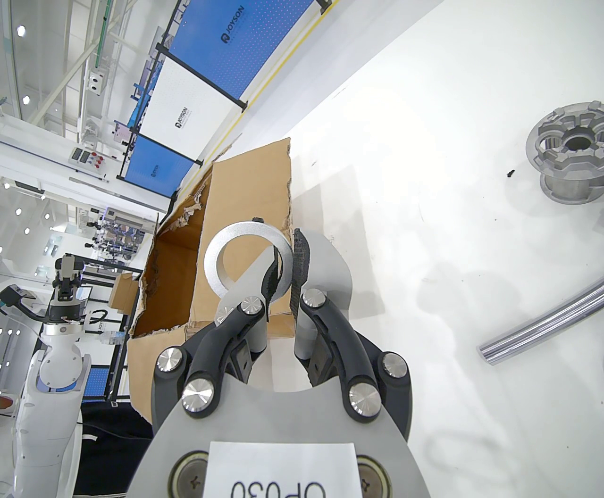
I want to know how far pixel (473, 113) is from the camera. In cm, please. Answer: Looks like 22.8 centimetres.
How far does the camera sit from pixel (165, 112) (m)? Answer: That's 3.167 metres.
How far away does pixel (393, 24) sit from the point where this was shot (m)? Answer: Approximately 1.314 metres.
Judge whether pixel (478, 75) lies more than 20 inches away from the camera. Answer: no
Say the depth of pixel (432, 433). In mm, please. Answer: I'd say 175 millimetres.
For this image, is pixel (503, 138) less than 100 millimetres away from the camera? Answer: no
